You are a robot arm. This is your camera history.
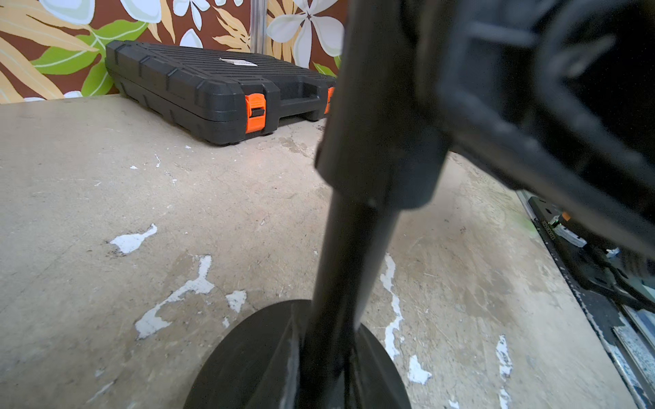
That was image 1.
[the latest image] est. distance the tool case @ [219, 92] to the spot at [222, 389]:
28.7 centimeters.
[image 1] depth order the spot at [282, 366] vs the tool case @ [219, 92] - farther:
The tool case @ [219, 92].
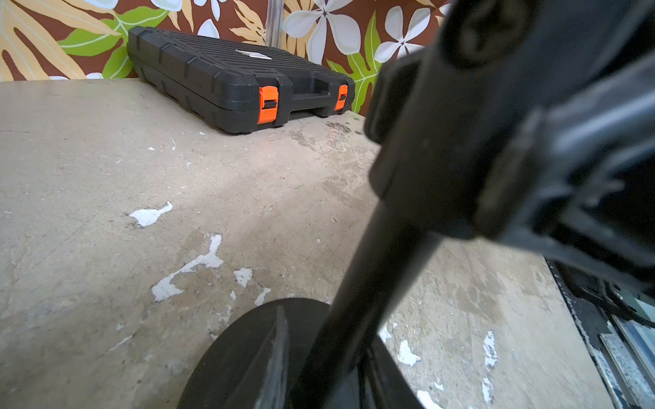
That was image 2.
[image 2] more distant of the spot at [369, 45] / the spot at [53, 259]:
The spot at [369, 45].
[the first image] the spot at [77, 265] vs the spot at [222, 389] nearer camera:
The spot at [222, 389].
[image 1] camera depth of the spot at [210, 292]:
16.0 centimeters.
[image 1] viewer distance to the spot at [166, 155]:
28.1 centimeters.
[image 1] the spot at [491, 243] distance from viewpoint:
28.1 centimeters.
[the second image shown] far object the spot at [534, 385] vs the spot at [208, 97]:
The spot at [208, 97].
